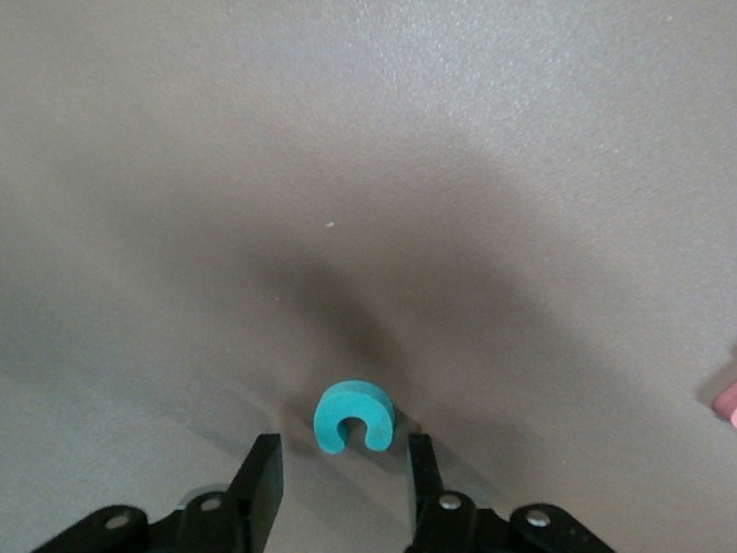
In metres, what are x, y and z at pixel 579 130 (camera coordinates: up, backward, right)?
(0.038, -0.127, 0.055)

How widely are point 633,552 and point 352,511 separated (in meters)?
0.09

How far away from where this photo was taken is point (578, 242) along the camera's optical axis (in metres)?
0.13

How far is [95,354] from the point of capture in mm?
155

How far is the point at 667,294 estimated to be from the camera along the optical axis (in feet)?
0.45

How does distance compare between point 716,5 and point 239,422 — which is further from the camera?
point 239,422

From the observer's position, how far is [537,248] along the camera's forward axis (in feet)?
0.45

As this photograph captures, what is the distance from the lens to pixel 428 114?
0.13 metres

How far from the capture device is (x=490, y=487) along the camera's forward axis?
0.16 metres

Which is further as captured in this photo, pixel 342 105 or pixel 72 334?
pixel 72 334

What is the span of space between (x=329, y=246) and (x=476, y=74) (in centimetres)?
6.0

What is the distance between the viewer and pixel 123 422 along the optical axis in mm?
161

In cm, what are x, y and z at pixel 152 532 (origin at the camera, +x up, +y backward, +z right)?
(-5.9, -11.3, -5.0)

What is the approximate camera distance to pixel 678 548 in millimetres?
157

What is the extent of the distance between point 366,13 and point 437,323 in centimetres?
8.5

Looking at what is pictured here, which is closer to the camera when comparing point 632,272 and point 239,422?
point 632,272

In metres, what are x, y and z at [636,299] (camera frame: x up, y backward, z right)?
(-0.006, -0.137, 0.076)

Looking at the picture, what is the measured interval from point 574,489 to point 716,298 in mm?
72

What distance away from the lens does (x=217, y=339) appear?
150mm

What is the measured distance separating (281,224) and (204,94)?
0.131ft

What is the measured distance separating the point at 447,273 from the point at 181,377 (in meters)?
0.09
